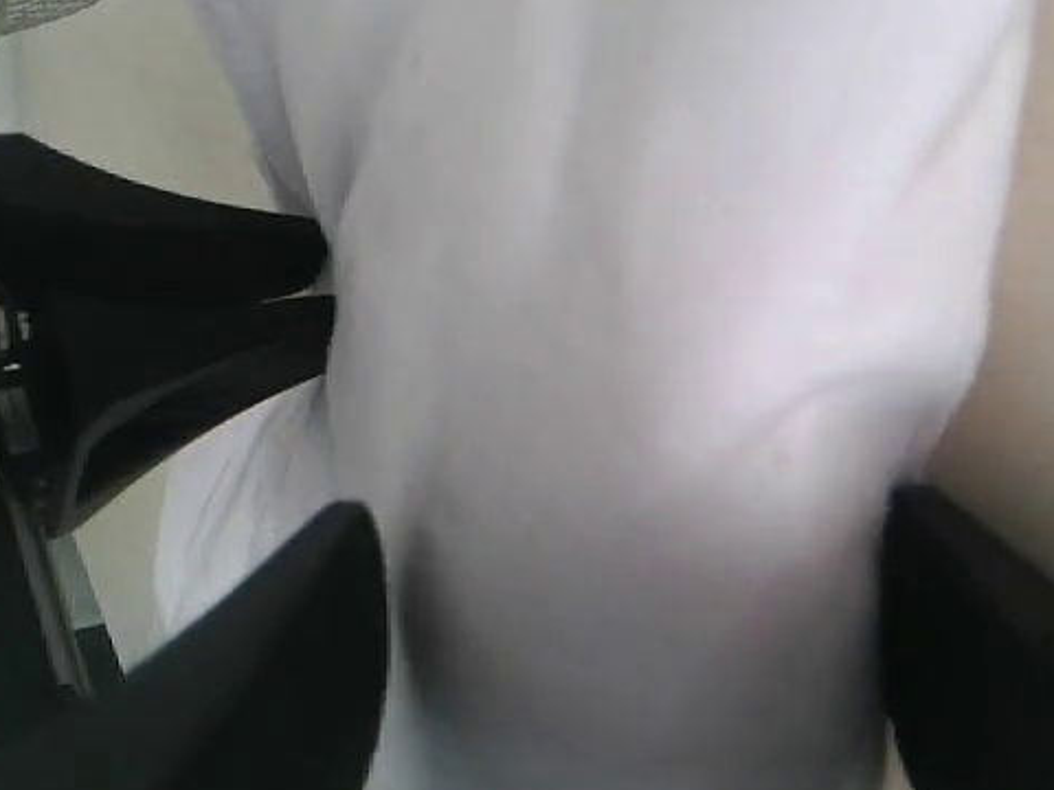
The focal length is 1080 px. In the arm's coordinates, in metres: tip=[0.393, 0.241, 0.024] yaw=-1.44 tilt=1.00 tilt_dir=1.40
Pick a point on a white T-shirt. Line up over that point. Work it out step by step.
White T-shirt: at (662, 132)
Spot straight below the gripper: (647, 588)
Error right in the image ≈ 0.008 m
Error up in the image ≈ 0.049 m
Image right, in the arm's axes = (cos(yaw), sin(yaw)) = (cos(-1.44), sin(-1.44)) = (0.130, -0.991)
Image up, in the arm's axes = (-sin(yaw), cos(yaw)) = (0.991, 0.130)
Move = error right × image right + error up × image up = 0.008 × (0.130, -0.991) + 0.049 × (0.991, 0.130) = (0.050, -0.002) m
Goal = tip + move = (0.393, 0.241) + (0.050, -0.002) = (0.443, 0.239) m
Length of the move = √(0.050² + (-0.002)²) = 0.050 m
Already lined up (within 0.02 m)? 0.050 ≥ 0.02, so no
